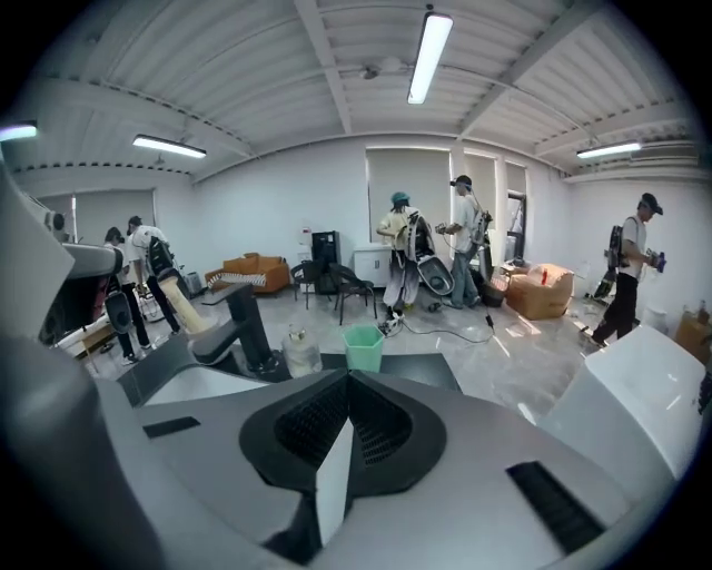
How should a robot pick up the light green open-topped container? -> Grip it gently by the rim or sides and keep it upright so that anything inside doesn't spill.
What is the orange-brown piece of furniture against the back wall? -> It is a sofa.
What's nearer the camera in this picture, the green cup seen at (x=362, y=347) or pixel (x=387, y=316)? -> green cup seen at (x=362, y=347)
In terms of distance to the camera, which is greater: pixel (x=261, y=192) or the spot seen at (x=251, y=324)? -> pixel (x=261, y=192)
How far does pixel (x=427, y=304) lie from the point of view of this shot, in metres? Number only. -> 2.28
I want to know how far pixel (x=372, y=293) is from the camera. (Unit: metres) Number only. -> 1.89
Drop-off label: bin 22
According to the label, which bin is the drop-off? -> The drop-off is bin 22.
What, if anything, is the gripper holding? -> Nothing that can be seen.
